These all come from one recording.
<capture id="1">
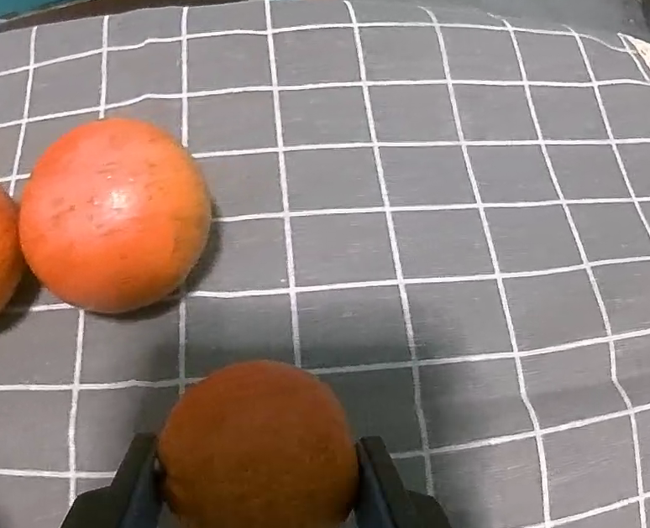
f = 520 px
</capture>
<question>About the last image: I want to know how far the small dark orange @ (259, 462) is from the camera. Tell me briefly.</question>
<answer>It's about 9 cm away.</answer>
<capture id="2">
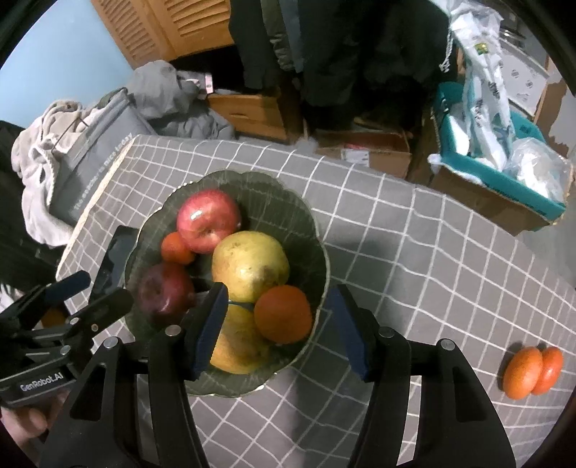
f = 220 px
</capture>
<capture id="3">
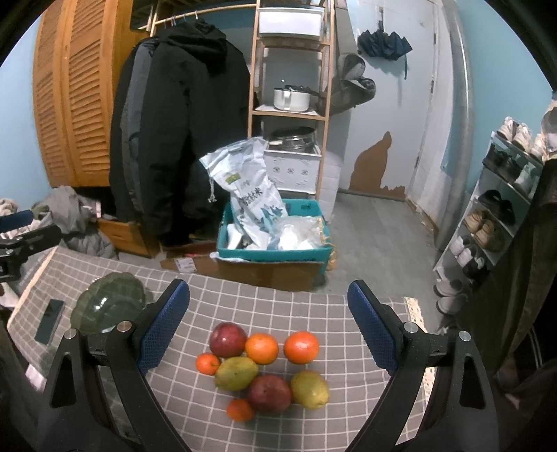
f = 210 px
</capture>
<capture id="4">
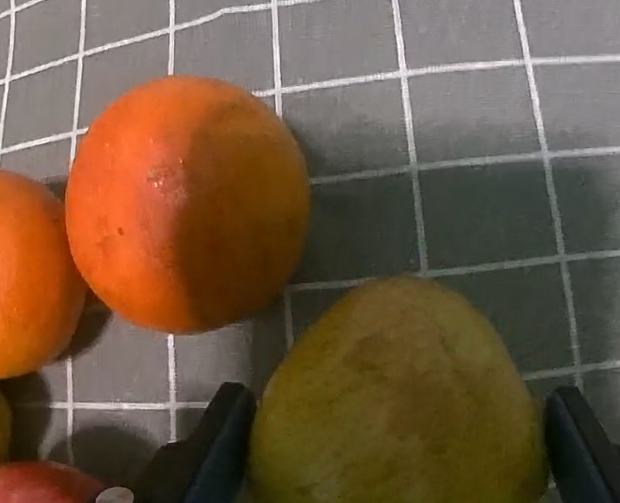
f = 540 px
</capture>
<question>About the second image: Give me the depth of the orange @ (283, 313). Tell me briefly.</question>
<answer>Somewhere near 15 cm.</answer>
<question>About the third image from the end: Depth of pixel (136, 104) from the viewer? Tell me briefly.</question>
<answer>52 cm, roughly.</answer>
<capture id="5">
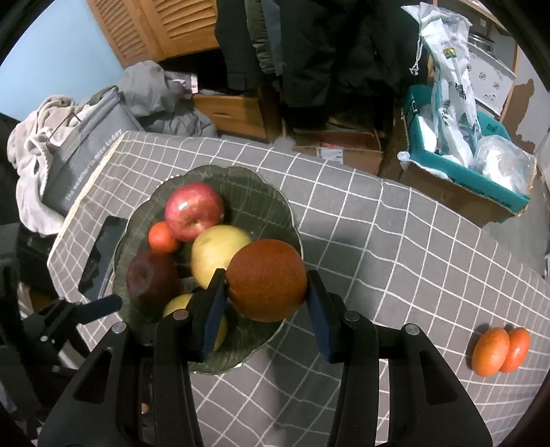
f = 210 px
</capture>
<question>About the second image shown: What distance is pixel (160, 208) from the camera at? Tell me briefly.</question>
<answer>Depth: 26 cm.</answer>
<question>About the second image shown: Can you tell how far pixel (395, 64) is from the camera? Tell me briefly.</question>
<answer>The depth is 31 cm.</answer>
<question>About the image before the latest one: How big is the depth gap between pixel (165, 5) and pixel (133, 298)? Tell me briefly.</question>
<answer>by 6 cm</answer>
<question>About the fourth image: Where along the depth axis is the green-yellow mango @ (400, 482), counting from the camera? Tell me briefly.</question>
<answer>I'd say 8 cm.</answer>
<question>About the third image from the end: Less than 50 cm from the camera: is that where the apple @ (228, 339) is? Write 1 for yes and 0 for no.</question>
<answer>1</answer>
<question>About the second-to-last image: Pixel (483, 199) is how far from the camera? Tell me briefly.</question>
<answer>Roughly 15 cm from the viewpoint.</answer>
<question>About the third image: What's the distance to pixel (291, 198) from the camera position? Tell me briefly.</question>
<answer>The camera is 82 cm from pixel (291, 198).</answer>
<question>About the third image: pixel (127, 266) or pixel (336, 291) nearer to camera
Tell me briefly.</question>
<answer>Pixel (127, 266), I think.</answer>
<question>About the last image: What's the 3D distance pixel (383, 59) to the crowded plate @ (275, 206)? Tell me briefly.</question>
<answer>About 40 cm apart.</answer>
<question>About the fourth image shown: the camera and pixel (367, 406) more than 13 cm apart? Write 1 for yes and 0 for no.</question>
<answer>0</answer>
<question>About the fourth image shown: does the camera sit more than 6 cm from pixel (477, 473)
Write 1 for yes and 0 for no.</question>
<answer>1</answer>
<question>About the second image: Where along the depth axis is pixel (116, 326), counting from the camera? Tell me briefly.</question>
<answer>It's 24 cm away.</answer>
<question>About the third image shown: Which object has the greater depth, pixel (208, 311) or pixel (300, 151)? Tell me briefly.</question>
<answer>Probably pixel (300, 151).</answer>
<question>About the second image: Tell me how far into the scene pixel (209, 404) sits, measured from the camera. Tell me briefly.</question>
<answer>Maybe 18 cm.</answer>
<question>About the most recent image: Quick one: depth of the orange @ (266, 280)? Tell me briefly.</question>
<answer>10 cm.</answer>
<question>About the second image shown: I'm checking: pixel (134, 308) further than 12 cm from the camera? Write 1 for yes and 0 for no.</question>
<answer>1</answer>
